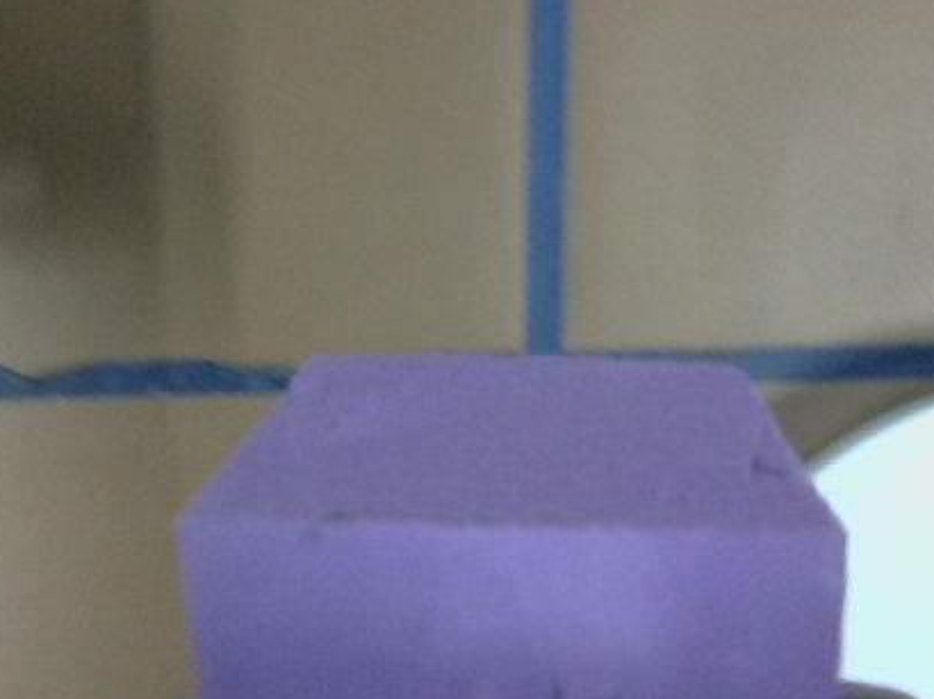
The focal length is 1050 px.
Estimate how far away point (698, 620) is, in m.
0.101
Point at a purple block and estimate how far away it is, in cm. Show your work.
Location: (513, 588)
Opposite edges: (183, 573), (844, 573)
Size in pixels = 844 - 183 = 661 px
True size: about 6.3 cm
Depth = focal length * true size / size in pixels = 1050 * 6.3 / 661 = 10.0 cm
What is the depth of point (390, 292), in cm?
24.6
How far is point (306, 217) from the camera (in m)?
0.241
